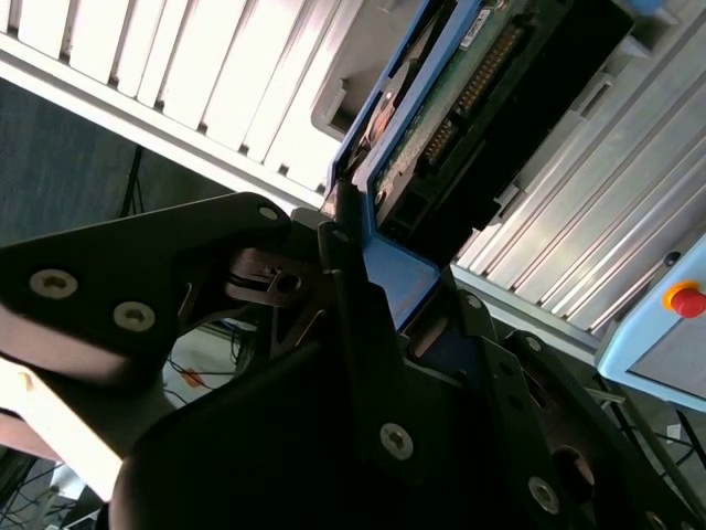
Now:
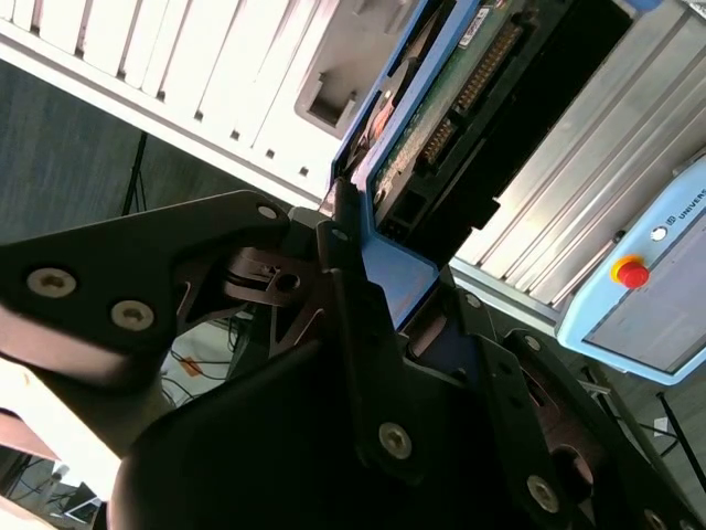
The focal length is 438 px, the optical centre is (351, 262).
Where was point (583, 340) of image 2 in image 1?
[627, 371]
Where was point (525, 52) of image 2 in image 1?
moved
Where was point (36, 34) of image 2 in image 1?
[15, 36]
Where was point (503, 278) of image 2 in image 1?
[539, 303]
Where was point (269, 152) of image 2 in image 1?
[282, 168]
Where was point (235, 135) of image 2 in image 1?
[244, 149]
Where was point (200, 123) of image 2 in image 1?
[203, 136]
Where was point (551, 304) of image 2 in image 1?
[589, 330]
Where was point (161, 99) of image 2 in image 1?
[159, 110]
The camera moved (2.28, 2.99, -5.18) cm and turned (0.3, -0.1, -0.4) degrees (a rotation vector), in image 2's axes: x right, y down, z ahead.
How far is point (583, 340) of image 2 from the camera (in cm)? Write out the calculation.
Match in image 1: (627, 371)
Lens distortion: small
Without the rotation = (627, 371) rotated by (-0.3, 0.1, 0.4) degrees = (628, 375)
Shift in x = 628 − 583 = 45 px
Pixels from centre = 628 − 351 = 277 px
Depth = (focal length × move right − pixels from centre × move ahead) / shift = (438 × 2.28 − 277 × (-5.18)) / 45 = (998.64 − (-1434.86)) / 45 = 2433.5 / 45 = 54.1 cm
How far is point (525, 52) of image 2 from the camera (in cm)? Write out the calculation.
Match in image 1: it moved, so can't triangulate
Depth by eye ≈ 10.6 cm
